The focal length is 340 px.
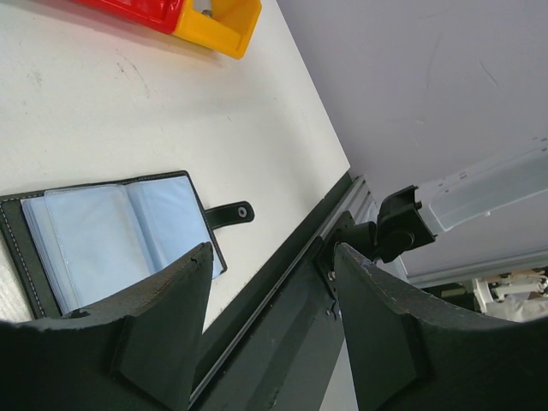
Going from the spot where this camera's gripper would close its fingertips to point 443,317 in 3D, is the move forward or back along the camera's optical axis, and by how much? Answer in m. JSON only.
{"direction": "back", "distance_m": 0.082}

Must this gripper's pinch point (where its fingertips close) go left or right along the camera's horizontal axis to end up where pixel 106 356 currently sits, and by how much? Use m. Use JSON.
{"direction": "left", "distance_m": 0.028}

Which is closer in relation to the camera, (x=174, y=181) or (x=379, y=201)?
(x=174, y=181)

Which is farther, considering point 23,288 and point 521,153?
point 521,153

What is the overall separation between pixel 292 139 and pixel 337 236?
17.3 cm

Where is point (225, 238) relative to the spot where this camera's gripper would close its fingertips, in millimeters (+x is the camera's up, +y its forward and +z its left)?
(-11, 190, 49)

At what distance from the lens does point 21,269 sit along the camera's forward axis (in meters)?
0.18

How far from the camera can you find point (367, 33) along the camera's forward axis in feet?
2.26

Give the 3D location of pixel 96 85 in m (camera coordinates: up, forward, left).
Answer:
(0.101, 0.267, 0.144)

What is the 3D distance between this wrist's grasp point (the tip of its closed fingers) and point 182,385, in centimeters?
6.6

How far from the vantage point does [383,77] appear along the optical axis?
0.71 metres

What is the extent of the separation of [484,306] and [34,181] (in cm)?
223.7

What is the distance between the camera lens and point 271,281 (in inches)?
15.39

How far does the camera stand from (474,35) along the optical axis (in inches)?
24.59

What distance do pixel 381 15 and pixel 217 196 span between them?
0.56 metres

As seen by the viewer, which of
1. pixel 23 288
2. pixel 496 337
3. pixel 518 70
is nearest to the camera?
pixel 496 337

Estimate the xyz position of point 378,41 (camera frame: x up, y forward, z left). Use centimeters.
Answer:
(34.9, 68.7, -21.2)

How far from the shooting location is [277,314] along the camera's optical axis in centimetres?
37.0

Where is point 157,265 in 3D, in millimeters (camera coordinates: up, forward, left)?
(-41, 253, 89)

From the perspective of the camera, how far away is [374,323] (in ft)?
0.29

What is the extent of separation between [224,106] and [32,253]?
0.912 feet

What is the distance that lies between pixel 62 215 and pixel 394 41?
0.69 metres

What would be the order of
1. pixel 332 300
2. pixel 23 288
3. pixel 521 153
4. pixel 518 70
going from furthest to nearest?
pixel 518 70 > pixel 332 300 > pixel 521 153 > pixel 23 288

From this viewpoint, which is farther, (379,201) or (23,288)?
(379,201)

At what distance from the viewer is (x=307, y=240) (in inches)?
19.44

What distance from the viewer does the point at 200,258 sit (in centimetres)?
12.5

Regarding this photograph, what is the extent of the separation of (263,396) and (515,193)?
0.36 m
